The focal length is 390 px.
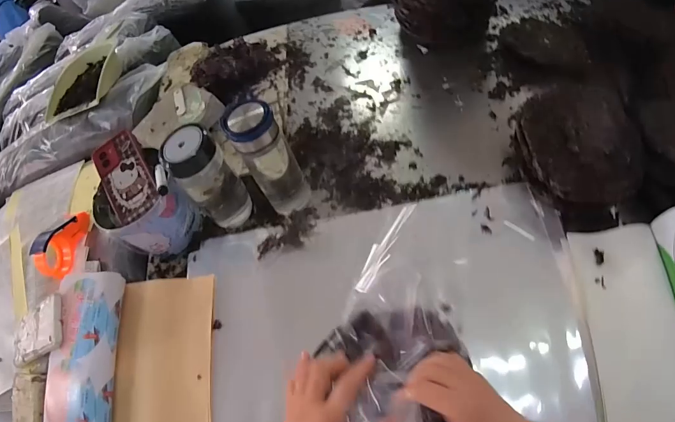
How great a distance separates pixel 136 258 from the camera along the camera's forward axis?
2.006ft

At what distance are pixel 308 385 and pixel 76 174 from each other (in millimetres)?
724

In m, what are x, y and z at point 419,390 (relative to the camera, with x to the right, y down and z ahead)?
(0.071, 0.153, 0.306)

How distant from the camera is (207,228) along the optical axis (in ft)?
2.004

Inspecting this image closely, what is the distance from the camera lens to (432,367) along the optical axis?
321mm

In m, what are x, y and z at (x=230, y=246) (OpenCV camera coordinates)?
(-0.165, 0.052, 0.591)

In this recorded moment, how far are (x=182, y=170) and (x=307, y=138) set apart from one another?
9.85 inches

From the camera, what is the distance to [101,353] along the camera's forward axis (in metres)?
0.478

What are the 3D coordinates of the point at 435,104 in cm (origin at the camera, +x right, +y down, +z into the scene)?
(17.1, -19.4, 66.7)

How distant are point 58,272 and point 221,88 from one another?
46.9 centimetres

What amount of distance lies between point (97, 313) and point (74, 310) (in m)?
0.056

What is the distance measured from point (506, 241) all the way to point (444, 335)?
0.216 metres

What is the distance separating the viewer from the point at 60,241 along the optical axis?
0.602 metres

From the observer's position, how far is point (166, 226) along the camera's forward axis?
0.542 m

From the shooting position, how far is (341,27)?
0.835 metres

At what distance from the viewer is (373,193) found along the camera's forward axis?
59.1cm

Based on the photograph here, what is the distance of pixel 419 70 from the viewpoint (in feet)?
2.366
